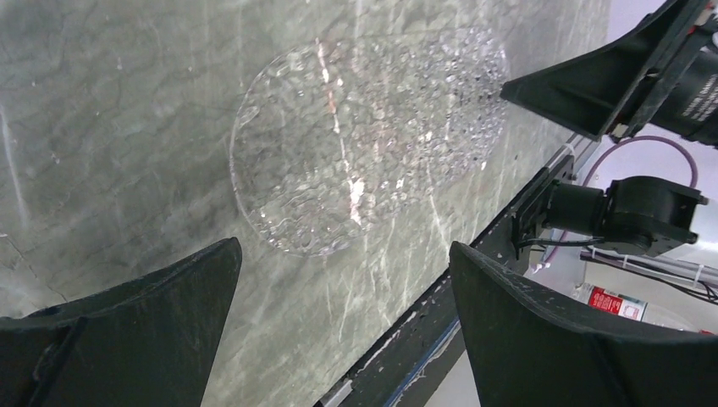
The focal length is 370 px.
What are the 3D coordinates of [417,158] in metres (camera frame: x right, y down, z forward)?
(0.045, -0.036, 0.273)

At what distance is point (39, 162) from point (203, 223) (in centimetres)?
6.2

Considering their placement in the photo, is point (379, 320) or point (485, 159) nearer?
point (379, 320)

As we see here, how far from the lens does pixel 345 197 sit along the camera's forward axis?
0.227 metres

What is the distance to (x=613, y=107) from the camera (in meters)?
0.247

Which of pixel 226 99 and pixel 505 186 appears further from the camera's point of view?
pixel 505 186

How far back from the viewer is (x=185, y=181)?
6.14 inches

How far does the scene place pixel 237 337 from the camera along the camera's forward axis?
7.53 inches

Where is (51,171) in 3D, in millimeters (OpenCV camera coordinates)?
(-104, -12, 123)

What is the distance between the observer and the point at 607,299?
735 mm

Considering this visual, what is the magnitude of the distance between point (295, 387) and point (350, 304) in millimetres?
62

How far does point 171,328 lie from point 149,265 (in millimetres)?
68

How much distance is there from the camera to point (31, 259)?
0.124 metres

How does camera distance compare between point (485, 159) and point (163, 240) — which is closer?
point (163, 240)

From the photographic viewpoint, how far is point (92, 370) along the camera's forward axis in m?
0.068

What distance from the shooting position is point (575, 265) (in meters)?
0.743

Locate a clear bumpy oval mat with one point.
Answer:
(364, 136)

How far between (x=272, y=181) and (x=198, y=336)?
91mm
